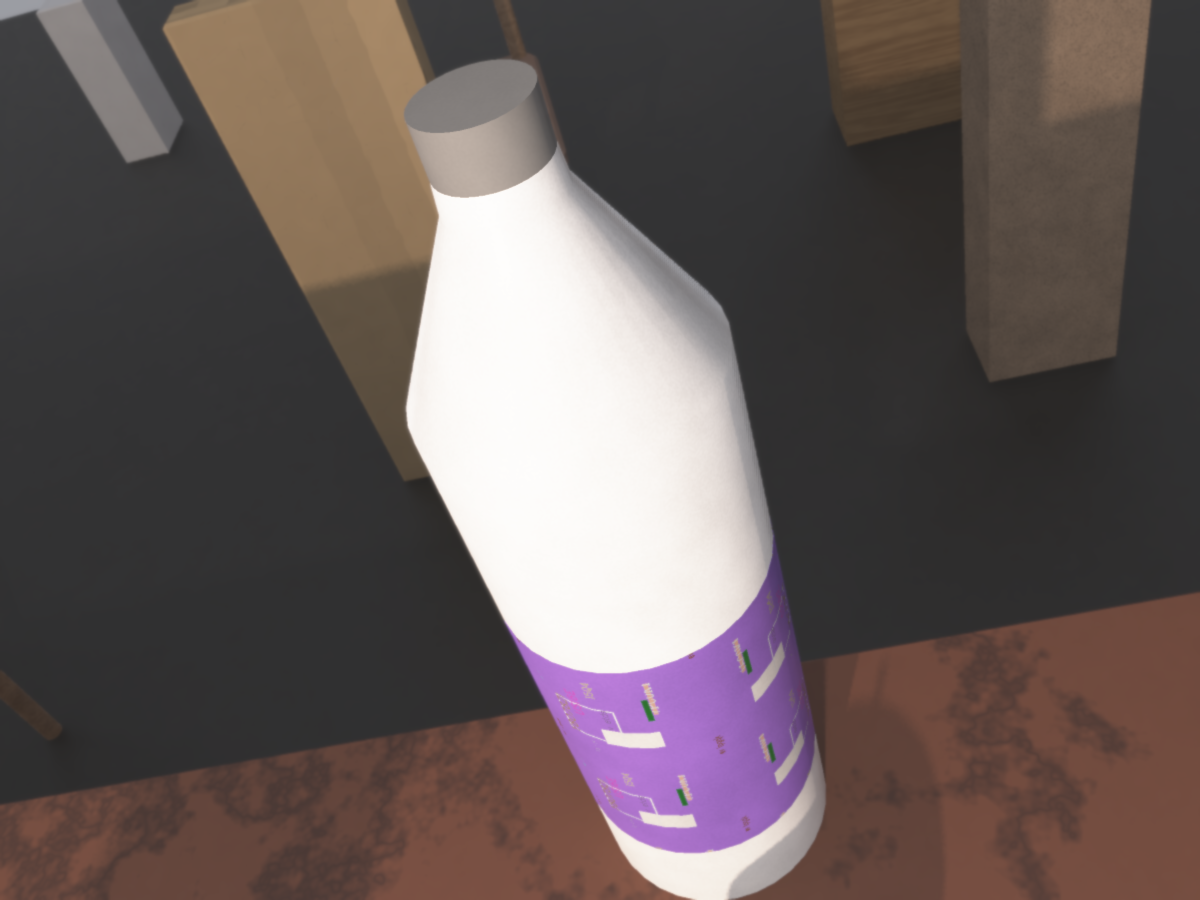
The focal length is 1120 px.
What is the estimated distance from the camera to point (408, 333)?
5.686 feet

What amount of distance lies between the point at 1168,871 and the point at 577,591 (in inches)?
9.94

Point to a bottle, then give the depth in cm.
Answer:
[610,494], 26.6 cm

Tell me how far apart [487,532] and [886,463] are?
1.511 m

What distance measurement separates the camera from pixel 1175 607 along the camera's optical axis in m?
0.461

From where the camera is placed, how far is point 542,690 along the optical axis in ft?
1.172

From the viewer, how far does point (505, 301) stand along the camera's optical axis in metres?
0.251

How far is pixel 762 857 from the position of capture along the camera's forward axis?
0.406m

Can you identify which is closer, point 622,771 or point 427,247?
point 622,771

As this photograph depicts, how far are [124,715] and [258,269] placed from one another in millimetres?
1198

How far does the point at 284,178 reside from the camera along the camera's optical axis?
1.538 m

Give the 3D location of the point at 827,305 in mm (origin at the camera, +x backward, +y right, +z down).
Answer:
(-2018, 410, -260)

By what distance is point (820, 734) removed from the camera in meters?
0.459

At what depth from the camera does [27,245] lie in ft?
9.800

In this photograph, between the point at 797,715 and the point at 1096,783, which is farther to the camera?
the point at 1096,783

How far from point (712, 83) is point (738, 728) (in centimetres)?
254.9

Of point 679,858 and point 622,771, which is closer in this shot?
point 622,771

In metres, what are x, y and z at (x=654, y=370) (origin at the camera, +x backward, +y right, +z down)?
(-0.262, 0.013, -0.019)
